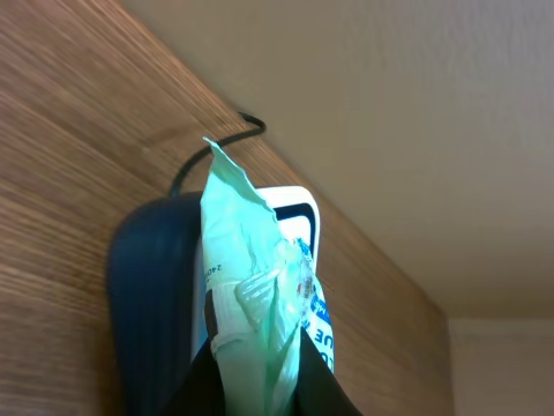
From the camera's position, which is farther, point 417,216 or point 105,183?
point 417,216

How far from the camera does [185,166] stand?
24.4 centimetres

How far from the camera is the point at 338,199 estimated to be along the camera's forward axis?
1.351ft

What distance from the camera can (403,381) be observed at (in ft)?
1.670

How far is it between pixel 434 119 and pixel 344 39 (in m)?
0.100

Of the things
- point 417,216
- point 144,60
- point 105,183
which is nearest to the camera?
point 105,183

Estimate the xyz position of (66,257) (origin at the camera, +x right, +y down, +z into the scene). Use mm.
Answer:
(-99, 23, 171)

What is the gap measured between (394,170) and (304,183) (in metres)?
0.086

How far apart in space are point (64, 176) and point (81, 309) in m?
0.064

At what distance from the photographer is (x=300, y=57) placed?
0.812ft

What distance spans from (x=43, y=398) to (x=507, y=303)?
0.697 metres

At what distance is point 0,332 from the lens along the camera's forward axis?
0.144 m

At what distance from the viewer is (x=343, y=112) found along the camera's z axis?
0.952 feet

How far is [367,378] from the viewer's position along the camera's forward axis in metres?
0.418

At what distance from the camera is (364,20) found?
0.219 m

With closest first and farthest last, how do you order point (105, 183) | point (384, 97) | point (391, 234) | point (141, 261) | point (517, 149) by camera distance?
point (141, 261), point (105, 183), point (384, 97), point (517, 149), point (391, 234)

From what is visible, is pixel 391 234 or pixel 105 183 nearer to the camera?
pixel 105 183

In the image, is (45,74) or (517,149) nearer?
(45,74)

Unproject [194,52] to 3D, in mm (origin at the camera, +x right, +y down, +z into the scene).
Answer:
(-57, -107, 254)

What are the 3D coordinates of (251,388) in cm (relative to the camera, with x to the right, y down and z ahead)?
(-0.5, 3.3, 6.8)

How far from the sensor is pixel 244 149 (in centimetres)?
30.1

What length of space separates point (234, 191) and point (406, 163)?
28.3 cm
